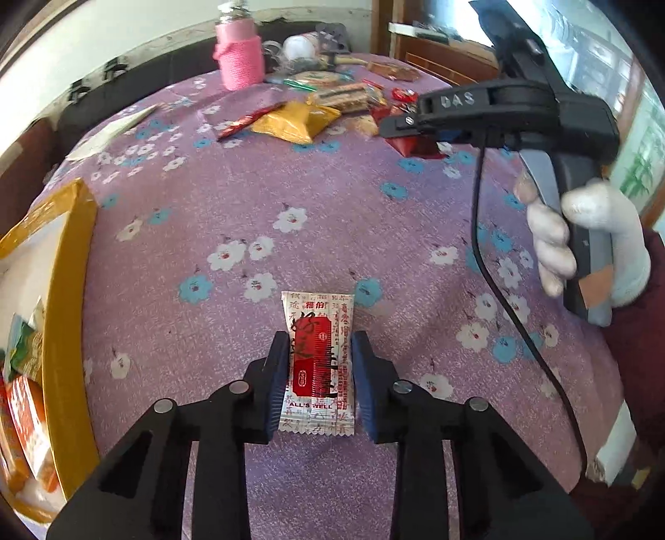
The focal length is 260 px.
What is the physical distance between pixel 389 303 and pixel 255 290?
0.255 ft

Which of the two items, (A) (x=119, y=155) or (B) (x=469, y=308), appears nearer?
(B) (x=469, y=308)

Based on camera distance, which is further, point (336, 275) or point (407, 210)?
point (407, 210)

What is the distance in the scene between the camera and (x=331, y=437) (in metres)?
0.102

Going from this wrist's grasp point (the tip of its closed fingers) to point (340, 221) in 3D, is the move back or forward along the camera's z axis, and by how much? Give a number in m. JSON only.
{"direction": "forward", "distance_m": 0.046}

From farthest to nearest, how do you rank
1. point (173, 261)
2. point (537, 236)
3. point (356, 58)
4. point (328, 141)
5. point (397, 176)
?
1. point (356, 58)
2. point (328, 141)
3. point (397, 176)
4. point (173, 261)
5. point (537, 236)

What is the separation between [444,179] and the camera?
20.7 centimetres

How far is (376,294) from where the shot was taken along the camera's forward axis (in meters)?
0.145

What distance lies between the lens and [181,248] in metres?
0.166

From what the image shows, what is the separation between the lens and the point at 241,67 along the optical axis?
0.325 m

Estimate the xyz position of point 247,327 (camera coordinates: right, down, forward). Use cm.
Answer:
(-4.0, 3.0, 13.4)

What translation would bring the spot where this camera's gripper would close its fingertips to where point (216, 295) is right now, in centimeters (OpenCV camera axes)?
(-6.2, -2.1, 1.5)

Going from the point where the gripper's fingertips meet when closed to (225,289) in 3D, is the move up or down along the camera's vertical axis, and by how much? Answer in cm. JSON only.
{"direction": "up", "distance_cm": 2.5}

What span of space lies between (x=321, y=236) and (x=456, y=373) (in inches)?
4.66

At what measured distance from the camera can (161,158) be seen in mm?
241

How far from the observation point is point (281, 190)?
0.197 meters

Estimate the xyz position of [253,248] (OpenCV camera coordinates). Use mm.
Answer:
(-44, -16, 165)

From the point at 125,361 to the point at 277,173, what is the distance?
0.619ft

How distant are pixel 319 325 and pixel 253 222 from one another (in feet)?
0.322

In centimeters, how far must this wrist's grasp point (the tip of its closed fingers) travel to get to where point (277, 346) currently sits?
3.6

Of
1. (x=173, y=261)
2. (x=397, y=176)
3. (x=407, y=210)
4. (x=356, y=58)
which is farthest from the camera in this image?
(x=356, y=58)

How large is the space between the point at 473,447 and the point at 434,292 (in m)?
0.107

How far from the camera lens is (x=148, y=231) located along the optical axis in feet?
0.579

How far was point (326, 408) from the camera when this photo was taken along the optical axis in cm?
10.3

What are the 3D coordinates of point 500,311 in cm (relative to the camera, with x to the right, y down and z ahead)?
(11.7, 2.5, 13.5)

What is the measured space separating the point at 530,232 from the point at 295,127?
0.245 meters

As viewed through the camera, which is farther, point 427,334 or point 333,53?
point 333,53
